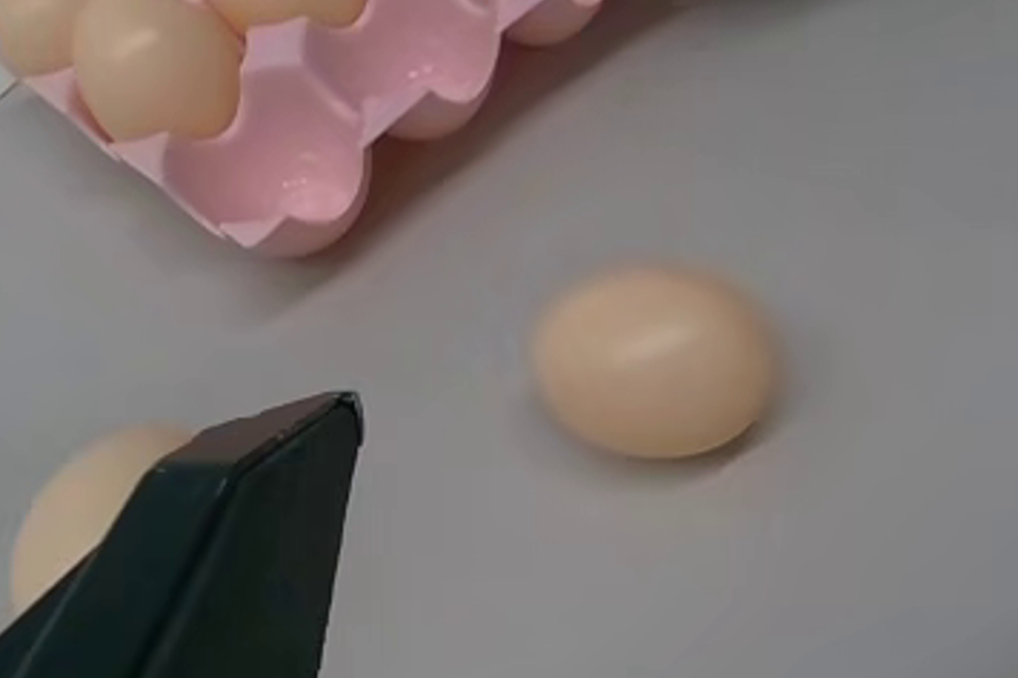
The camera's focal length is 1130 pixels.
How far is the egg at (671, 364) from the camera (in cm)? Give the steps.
True span ≈ 4.9 cm
Endpoints: (533, 364), (779, 364)
Span in the image = 779 − 533 = 246 px
Distance = focal length × true span ÷ span in the image = 1130 × 4.9 ÷ 246 = 22.5 cm
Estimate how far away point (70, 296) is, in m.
0.288
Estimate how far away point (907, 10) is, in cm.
31.2
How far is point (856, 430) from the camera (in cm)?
23.2
